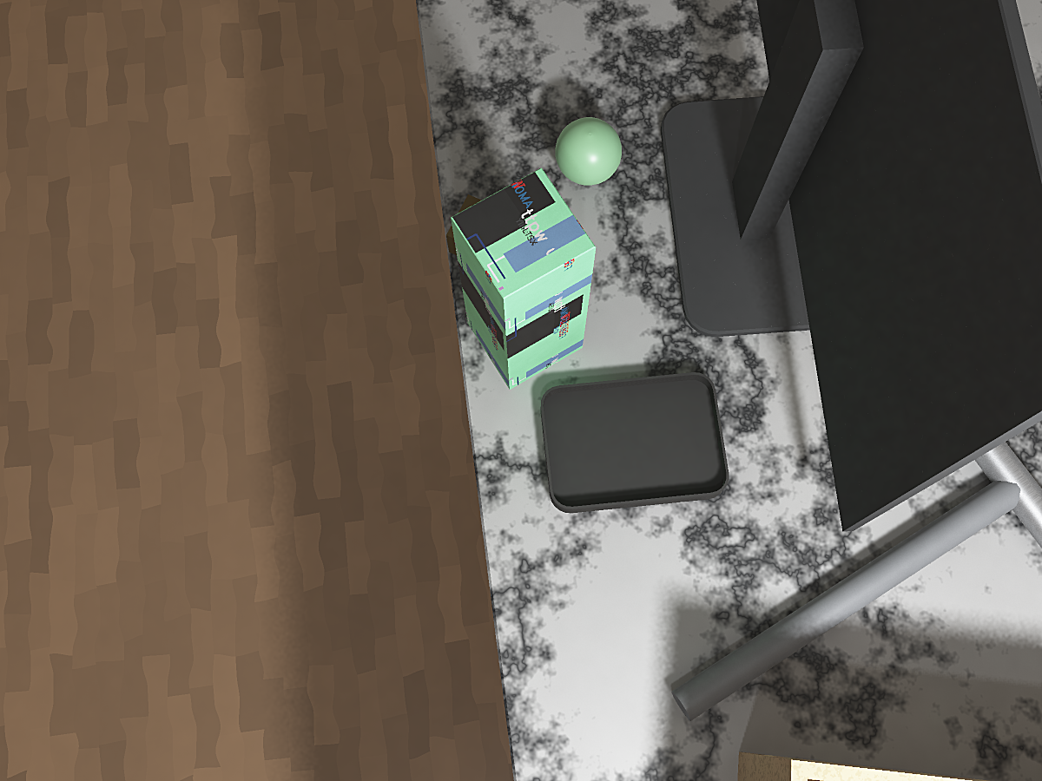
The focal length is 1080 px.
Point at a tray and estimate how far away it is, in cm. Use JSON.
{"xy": [633, 443], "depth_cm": 86.7}
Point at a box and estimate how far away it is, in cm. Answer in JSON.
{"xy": [524, 276], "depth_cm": 69.7}
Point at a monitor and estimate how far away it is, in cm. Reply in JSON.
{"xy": [878, 227], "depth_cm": 65.5}
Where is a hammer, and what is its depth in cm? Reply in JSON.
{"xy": [873, 580], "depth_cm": 81.1}
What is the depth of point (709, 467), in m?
0.861
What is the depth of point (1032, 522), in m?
0.828
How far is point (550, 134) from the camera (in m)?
0.953
